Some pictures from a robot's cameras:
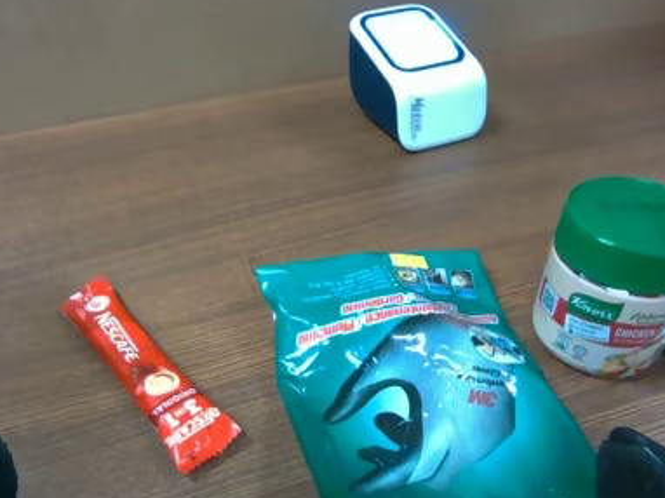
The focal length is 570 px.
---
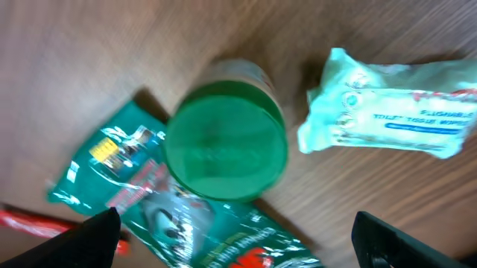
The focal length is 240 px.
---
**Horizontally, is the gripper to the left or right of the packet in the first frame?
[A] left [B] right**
[A]

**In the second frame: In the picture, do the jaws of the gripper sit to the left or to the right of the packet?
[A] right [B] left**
[B]

